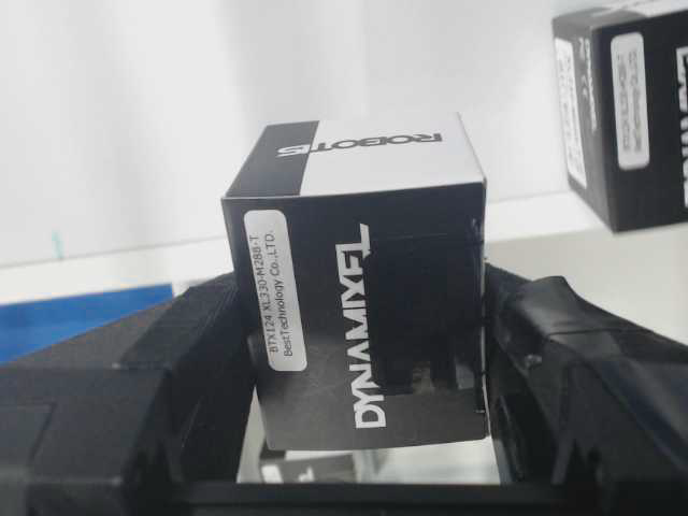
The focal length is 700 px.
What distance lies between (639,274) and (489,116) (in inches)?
5.53

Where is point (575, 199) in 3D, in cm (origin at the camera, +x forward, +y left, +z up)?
(25.1, -8.5, 2.4)

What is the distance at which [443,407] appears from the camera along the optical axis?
0.13 m

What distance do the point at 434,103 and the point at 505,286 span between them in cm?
13.0

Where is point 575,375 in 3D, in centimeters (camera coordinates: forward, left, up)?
(8.8, -3.0, -1.4)

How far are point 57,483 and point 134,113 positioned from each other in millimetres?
199

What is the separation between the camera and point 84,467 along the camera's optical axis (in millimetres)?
75

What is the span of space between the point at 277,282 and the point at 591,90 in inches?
4.75

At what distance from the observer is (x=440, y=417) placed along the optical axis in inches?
5.21

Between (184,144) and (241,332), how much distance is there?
136 millimetres

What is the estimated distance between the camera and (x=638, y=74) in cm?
18.3

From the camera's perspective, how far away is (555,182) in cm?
24.9

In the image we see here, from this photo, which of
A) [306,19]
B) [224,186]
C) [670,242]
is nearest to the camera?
[306,19]

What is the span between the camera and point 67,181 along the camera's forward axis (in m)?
0.26

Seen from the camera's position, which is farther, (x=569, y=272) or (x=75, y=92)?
(x=569, y=272)

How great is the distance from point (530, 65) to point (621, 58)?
0.06 meters

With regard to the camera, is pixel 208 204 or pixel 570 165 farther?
pixel 208 204

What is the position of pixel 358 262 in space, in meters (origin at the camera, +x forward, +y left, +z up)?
(0.114, -0.003, 0.001)

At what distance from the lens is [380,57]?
236 millimetres

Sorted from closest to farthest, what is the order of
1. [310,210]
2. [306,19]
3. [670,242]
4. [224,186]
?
[310,210]
[306,19]
[224,186]
[670,242]

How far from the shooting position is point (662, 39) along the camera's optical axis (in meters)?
0.18

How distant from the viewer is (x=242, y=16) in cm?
23.5
